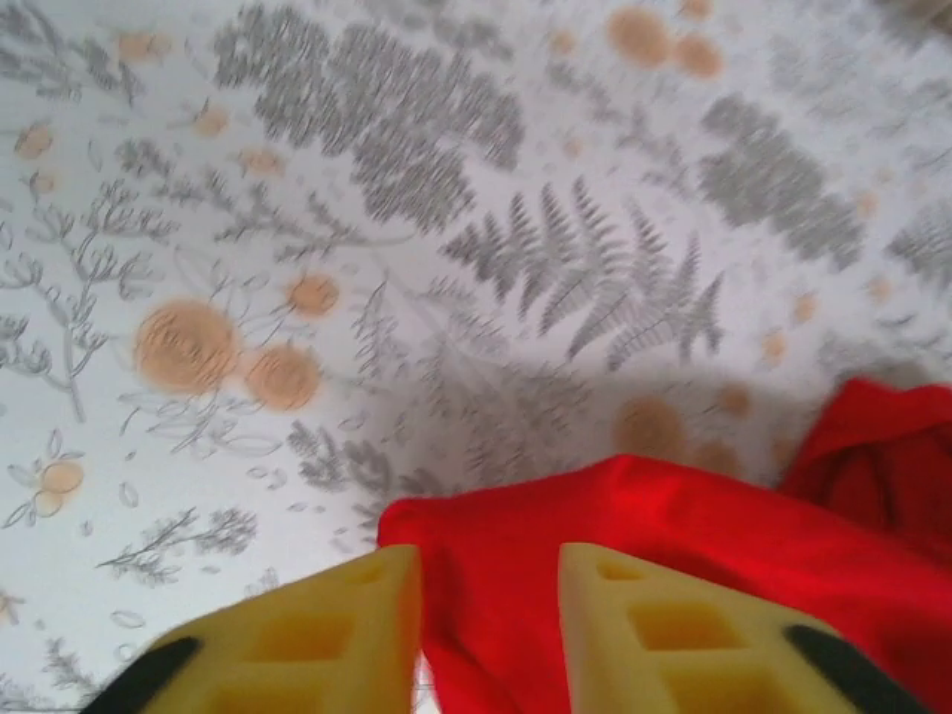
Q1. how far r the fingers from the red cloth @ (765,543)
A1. 16.0 cm

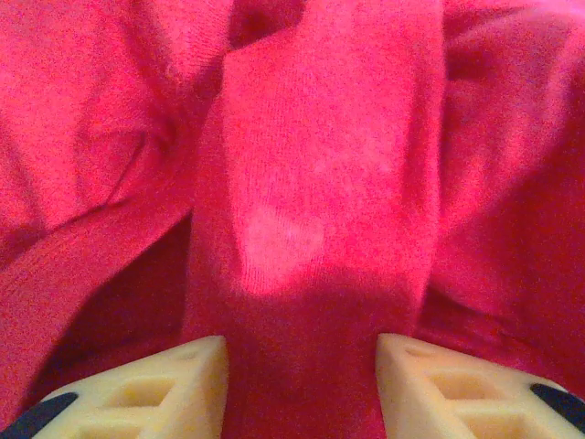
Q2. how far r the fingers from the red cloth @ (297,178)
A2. 4.5 cm

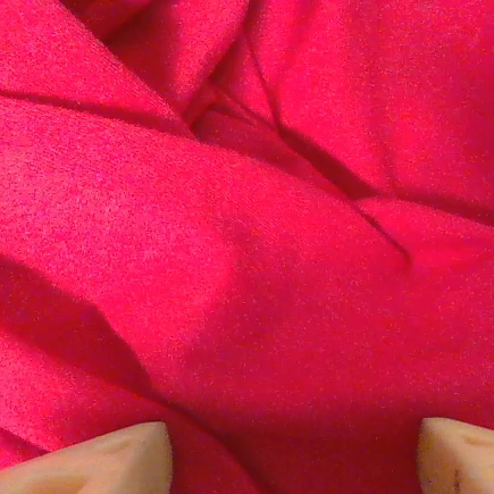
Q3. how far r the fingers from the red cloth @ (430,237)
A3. 6.2 cm

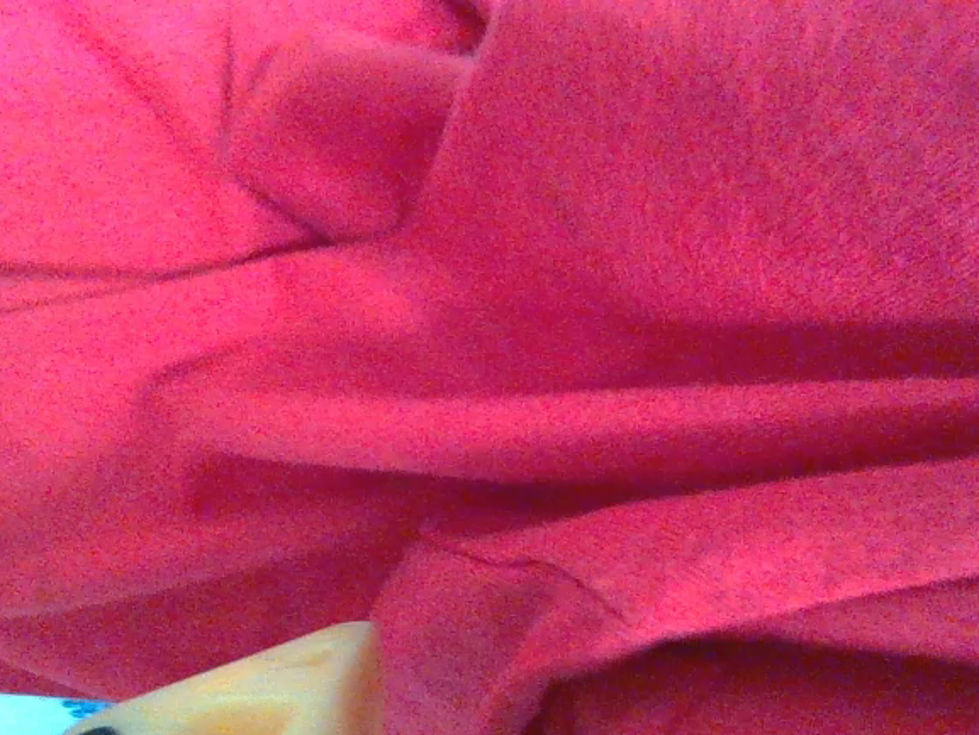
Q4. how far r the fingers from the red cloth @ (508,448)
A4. 3.4 cm

